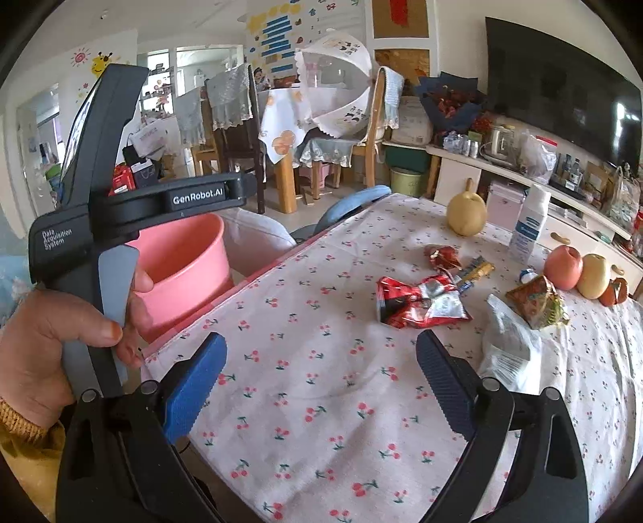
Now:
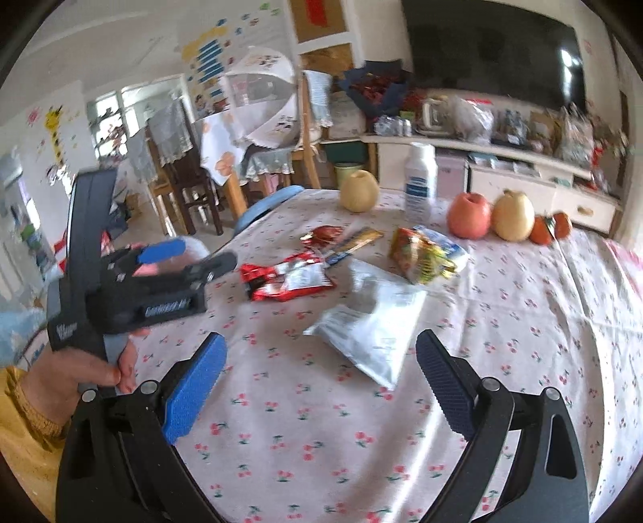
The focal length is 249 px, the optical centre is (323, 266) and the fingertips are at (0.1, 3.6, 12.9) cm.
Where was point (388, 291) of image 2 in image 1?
[527, 336]
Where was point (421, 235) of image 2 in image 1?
[549, 284]
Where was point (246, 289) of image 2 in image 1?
[380, 307]
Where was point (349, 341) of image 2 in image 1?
[513, 387]
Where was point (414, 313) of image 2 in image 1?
[540, 359]
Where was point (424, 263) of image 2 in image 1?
[549, 313]
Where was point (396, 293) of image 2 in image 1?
[530, 338]
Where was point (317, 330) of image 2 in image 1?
[491, 376]
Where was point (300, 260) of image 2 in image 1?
[439, 283]
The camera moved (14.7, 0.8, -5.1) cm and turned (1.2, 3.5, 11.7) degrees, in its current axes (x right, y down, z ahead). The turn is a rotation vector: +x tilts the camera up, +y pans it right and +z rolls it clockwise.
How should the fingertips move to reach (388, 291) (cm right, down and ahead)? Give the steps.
Match in image 1: (527, 336)
Lens distortion: too large to triangulate
Depth ≈ 25.3 cm
Right of the camera ≈ 6.7 cm
Down from the camera ≈ 2.7 cm
From the fingertips = (right, down, depth) − fingertips = (6.7, 2.7, 25.3) − (0.1, 3.6, 12.9) = (6.6, -0.9, 12.4) cm
If I closed now, would that point be between the fingertips? no
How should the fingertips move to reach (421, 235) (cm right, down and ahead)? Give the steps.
Match in image 1: (549, 284)
Lens distortion: too large to triangulate
Depth ≈ 26.9 cm
Right of the camera ≈ 11.3 cm
Down from the camera ≈ -3.6 cm
From the fingertips = (right, down, depth) − fingertips = (11.3, -3.6, 26.9) − (0.1, 3.6, 12.9) = (11.2, -7.2, 14.0) cm
If I closed now, would that point be between the fingertips? no
